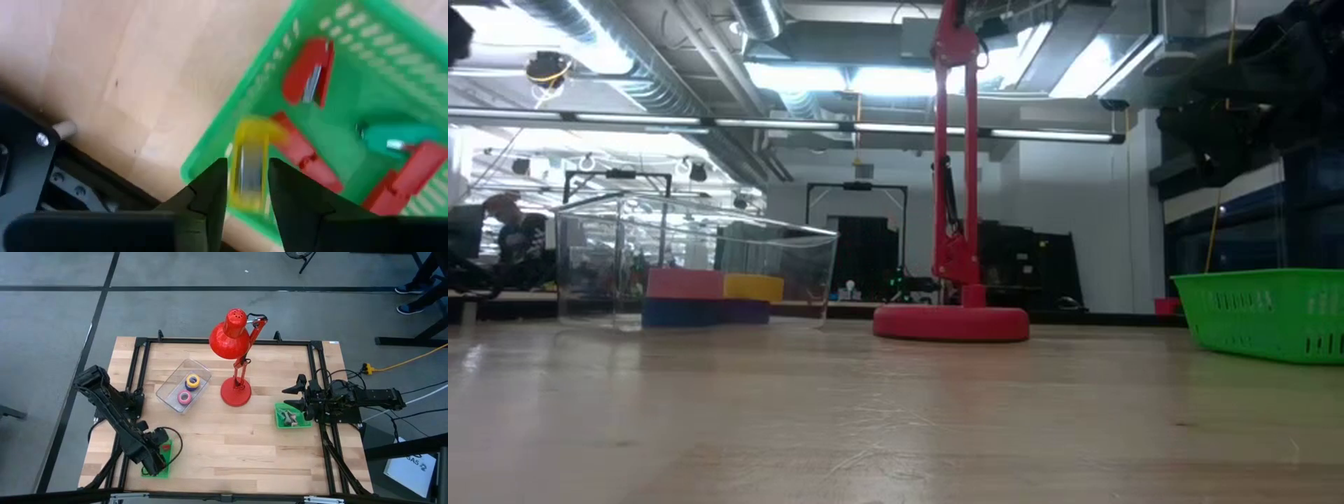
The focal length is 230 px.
Input: In tool terms, how much left/right and up/down until the tool tip points at the green basket @ (x=280, y=63)? Tell me briefly.
Output: Move the gripper 25mm to the right and 45mm up.
Input: Forward distance along the gripper's axis, fingertips to the green basket @ (x=280, y=63)? Tell me briefly.
Output: Approx. 52mm.
